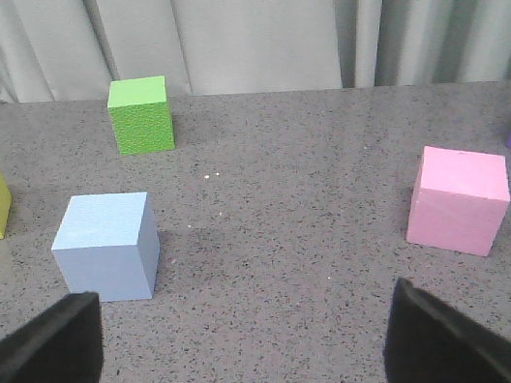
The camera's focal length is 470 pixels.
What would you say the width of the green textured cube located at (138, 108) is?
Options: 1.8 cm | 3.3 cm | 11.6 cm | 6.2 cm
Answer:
6.2 cm
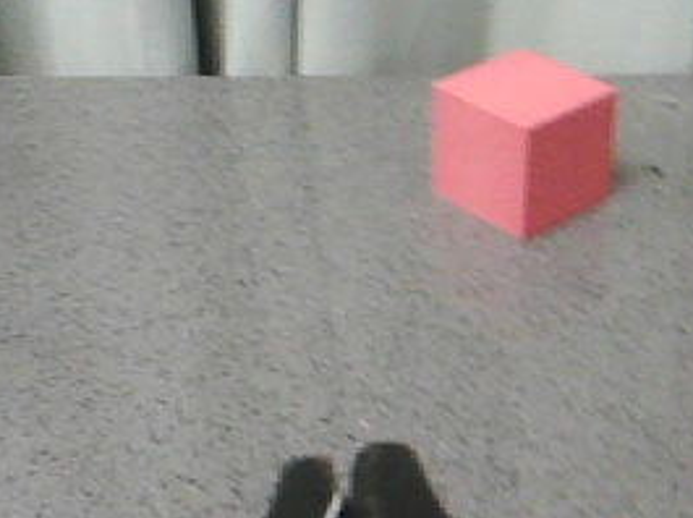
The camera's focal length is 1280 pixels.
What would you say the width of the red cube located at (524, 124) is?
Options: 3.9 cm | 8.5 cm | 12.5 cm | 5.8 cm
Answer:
8.5 cm
